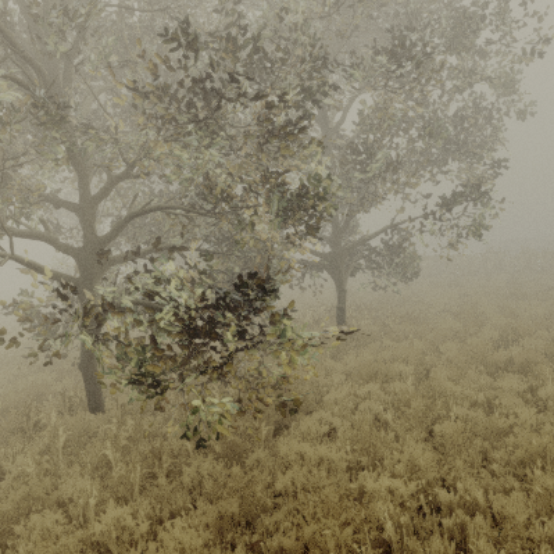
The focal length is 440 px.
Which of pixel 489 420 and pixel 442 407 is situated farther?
pixel 442 407

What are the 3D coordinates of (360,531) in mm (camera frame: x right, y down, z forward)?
(840, 2566, 4519)

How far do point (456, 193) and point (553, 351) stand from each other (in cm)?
435

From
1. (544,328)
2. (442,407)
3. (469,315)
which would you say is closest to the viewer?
(442,407)

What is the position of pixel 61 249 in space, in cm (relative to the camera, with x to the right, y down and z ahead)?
(-395, -51, 811)

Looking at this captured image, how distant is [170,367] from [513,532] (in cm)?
435

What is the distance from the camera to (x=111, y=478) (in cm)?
607

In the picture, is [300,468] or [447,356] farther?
[447,356]

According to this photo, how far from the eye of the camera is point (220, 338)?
579cm

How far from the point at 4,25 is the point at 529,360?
10.9 meters

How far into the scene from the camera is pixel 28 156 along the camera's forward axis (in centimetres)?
983

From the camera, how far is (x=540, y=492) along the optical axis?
4.33 metres

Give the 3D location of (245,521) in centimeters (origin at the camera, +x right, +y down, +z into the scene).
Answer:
(-36, 276, 505)

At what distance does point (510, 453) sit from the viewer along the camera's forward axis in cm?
591

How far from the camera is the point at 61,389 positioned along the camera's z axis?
1069 cm

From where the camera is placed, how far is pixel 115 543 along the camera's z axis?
4979 mm

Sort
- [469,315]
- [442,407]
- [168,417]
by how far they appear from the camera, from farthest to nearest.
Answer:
[469,315] → [168,417] → [442,407]

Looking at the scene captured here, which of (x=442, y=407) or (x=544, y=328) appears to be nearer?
(x=442, y=407)

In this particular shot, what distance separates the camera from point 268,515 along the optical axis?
5.07m

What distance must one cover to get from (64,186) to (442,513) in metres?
22.5

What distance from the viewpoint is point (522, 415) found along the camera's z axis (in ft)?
20.3

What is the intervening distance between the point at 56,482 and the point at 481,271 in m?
28.1

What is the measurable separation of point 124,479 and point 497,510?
13.7ft
